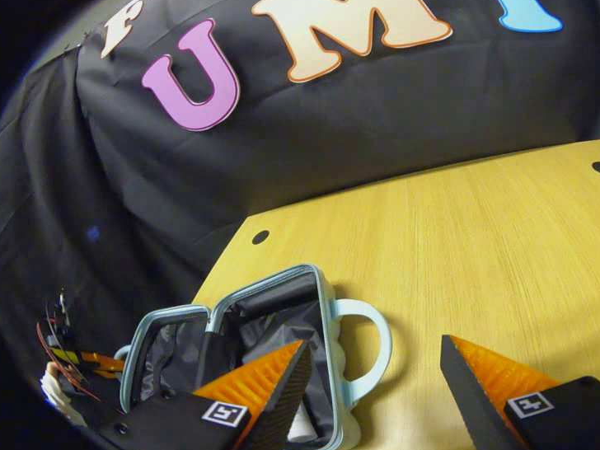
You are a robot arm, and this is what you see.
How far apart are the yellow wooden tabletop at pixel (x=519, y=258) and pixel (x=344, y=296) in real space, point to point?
about 0.290 m
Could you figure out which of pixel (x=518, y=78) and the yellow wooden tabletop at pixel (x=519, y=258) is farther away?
pixel (x=518, y=78)
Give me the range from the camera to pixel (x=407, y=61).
about 0.425 m
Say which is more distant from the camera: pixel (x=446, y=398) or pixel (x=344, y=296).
pixel (x=344, y=296)
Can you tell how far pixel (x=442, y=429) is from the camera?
about 0.173 m
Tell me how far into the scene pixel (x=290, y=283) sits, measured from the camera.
about 0.406 m
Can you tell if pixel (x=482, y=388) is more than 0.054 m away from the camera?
yes
